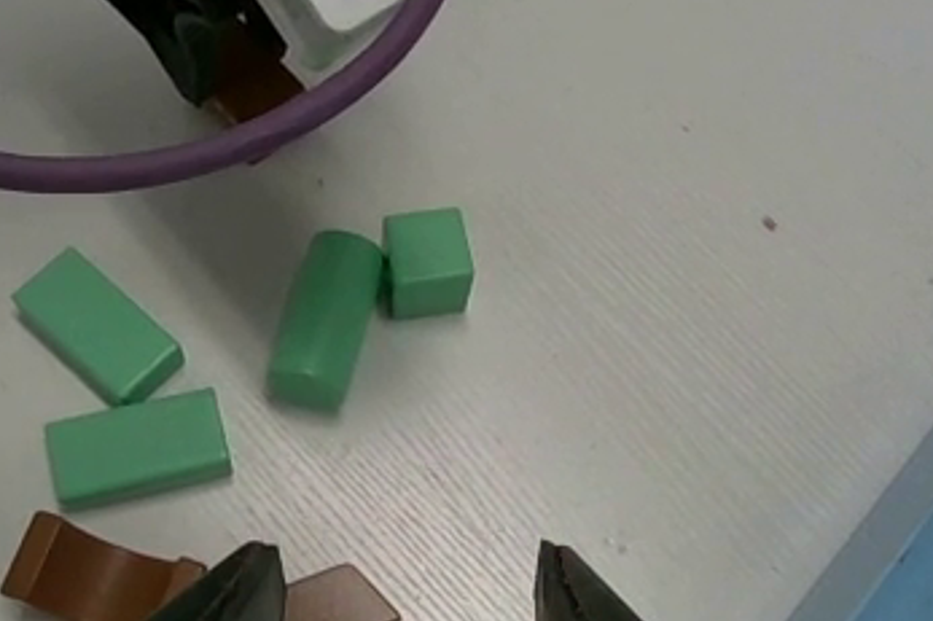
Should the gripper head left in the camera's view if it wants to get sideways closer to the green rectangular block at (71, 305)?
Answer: yes
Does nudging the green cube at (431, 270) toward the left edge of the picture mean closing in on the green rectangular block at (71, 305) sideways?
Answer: yes
